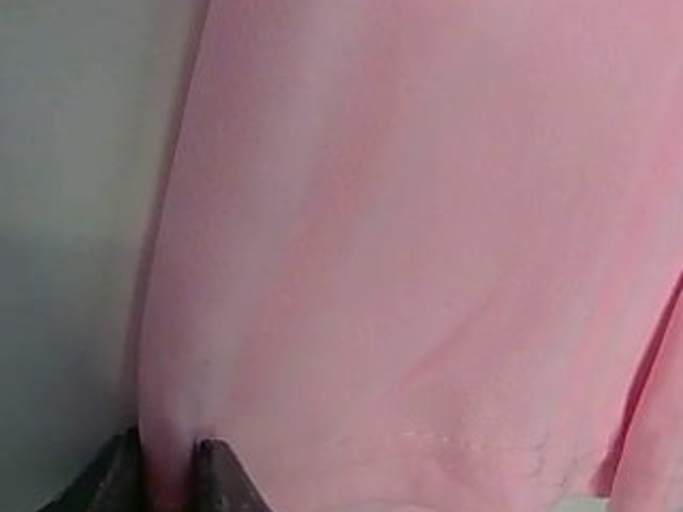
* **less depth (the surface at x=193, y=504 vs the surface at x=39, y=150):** the surface at x=39, y=150
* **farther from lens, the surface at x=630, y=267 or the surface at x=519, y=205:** the surface at x=630, y=267
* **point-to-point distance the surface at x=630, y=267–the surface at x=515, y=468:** 5.6 cm
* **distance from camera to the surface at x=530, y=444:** 21.5 cm
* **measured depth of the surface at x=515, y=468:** 21.4 cm
